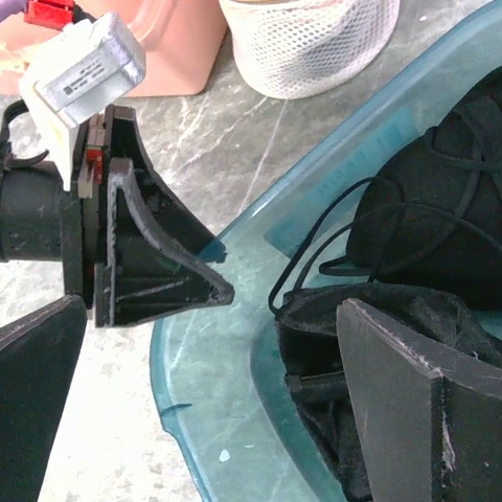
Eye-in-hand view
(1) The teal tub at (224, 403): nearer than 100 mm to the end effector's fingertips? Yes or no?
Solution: No.
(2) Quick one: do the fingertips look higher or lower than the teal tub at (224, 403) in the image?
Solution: Higher.
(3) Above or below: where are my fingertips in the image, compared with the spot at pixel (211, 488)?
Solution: Above.
